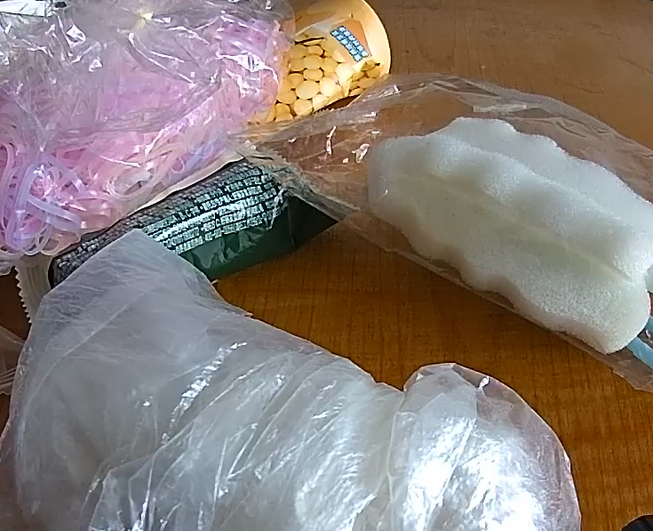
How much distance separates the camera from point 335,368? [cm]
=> I'd estimate 9.2 centimetres.
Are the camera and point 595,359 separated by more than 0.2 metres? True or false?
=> False.
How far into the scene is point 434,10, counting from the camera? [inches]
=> I'd say 14.2 inches.
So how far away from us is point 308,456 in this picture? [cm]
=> Looks like 8.0 centimetres.
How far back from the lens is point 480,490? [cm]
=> I'd estimate 8.1 centimetres.
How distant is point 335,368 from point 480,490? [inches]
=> Roughly 1.3 inches in a straight line.
